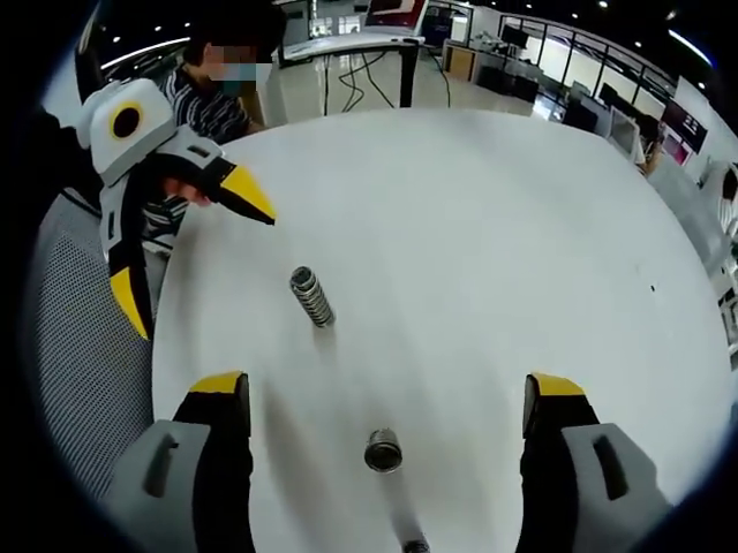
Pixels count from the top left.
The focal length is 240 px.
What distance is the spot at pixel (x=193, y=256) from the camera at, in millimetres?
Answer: About 203 millimetres.
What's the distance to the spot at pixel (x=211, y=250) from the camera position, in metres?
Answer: About 0.206 metres.
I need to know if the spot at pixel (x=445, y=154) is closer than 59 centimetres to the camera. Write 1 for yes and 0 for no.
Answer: 1
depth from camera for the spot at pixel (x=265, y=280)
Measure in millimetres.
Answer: About 186 millimetres.
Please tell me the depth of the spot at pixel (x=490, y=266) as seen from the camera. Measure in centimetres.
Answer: About 19.3 centimetres.
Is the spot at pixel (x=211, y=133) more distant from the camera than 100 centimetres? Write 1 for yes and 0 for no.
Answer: 0
